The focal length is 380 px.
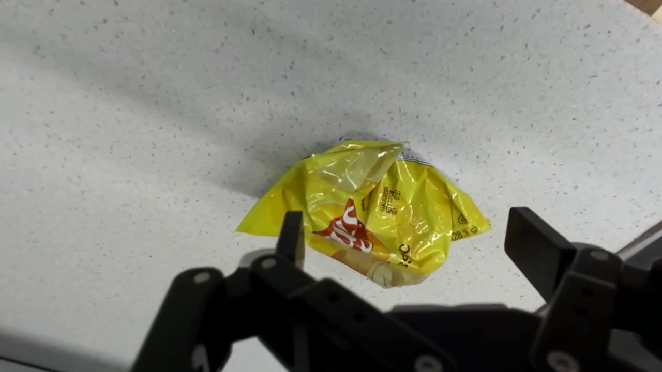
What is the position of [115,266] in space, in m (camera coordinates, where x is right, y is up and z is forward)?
(-0.206, -0.076, 0.358)

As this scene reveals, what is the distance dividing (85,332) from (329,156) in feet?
1.274

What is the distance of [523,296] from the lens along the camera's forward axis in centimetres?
33.1

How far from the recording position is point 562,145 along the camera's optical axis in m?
0.246

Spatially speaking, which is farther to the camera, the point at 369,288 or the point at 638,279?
the point at 369,288

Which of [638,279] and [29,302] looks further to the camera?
[29,302]

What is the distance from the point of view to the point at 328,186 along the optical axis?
9.62 inches

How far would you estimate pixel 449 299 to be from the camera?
0.341m

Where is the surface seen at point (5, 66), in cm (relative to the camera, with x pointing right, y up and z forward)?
(-21.3, 7.8, 24.7)

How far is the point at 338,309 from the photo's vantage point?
0.290 feet

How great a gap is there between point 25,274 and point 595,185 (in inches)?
20.03

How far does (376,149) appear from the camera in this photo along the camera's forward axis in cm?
24.4

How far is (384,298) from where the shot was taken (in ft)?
1.147

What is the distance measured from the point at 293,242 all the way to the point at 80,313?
1.319 ft

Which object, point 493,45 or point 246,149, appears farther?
point 246,149

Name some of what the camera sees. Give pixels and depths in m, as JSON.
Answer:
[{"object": "yellow bag", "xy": [413, 201], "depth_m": 0.257}]

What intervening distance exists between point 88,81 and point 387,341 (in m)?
0.263

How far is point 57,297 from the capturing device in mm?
398
